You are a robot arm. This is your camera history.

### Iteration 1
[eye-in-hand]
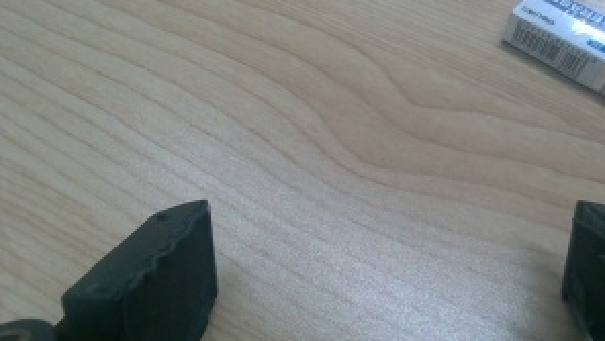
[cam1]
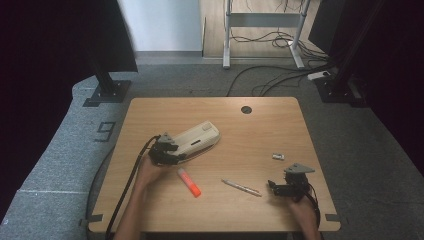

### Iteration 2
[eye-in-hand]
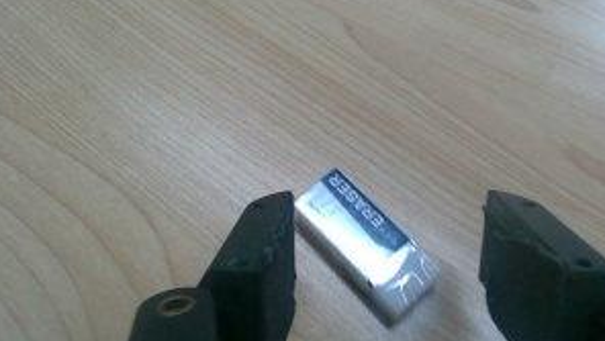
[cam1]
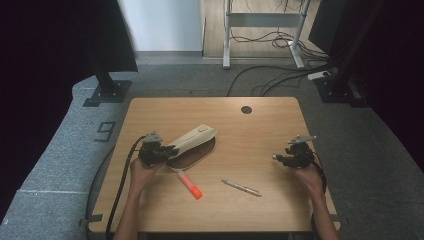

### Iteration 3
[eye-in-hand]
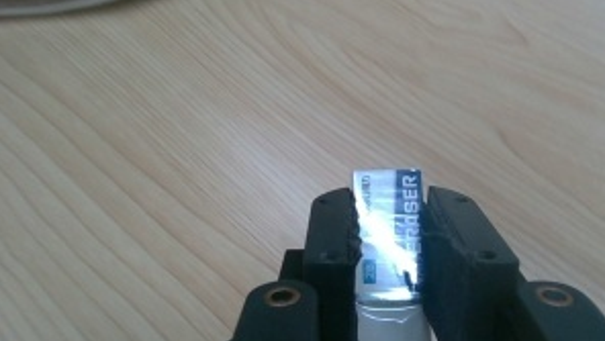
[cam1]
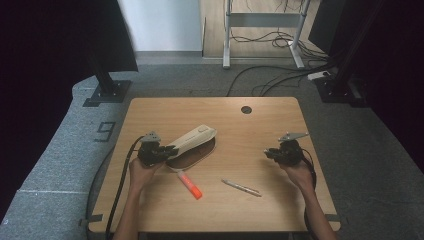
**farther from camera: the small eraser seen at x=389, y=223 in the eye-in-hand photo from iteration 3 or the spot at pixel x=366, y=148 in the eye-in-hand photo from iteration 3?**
spot at pixel x=366, y=148 in the eye-in-hand photo from iteration 3

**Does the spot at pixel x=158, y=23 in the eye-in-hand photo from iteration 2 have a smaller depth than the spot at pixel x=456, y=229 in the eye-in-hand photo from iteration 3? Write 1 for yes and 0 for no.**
0

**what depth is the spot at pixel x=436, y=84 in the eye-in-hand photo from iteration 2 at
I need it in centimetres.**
15.4

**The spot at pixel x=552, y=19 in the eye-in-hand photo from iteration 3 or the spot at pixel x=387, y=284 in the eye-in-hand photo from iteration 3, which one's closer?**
spot at pixel x=387, y=284 in the eye-in-hand photo from iteration 3

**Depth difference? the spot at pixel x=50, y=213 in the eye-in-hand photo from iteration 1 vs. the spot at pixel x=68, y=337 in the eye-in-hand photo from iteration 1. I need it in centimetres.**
5.8

